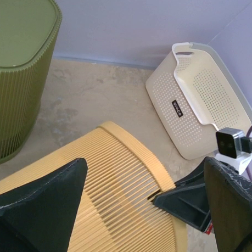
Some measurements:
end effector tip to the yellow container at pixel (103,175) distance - 0.176 m
